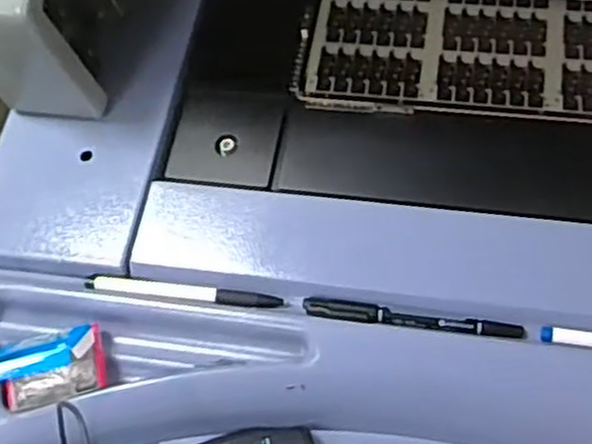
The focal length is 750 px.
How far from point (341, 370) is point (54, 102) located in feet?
0.947

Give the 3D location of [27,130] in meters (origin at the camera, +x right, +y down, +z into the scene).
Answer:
(-0.199, -0.070, 0.575)

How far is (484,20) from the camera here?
0.549m

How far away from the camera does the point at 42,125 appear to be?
0.575 meters

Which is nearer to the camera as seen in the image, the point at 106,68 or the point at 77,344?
the point at 77,344

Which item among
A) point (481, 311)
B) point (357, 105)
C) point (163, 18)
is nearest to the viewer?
point (481, 311)

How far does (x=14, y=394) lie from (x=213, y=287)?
0.462 ft

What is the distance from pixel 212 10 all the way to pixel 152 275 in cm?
21.5

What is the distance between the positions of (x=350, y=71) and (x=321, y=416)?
0.245 meters

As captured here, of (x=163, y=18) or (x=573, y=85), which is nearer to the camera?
(x=573, y=85)

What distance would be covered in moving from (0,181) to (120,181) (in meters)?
0.092

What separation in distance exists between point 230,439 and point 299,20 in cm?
30.8

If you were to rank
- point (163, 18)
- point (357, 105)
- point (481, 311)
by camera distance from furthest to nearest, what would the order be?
point (163, 18)
point (357, 105)
point (481, 311)

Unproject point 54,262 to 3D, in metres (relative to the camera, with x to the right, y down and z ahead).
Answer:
(-0.165, 0.027, 0.537)

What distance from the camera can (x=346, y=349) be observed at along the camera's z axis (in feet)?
1.581

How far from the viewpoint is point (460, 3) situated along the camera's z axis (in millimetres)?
557

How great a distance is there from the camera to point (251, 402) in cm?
49.4

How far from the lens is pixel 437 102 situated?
0.526 meters

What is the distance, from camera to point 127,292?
519 millimetres

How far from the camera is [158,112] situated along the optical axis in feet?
1.854

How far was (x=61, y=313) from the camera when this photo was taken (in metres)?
0.532

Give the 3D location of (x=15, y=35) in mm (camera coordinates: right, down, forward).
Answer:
(-175, -117, 478)

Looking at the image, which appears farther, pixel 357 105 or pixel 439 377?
pixel 357 105
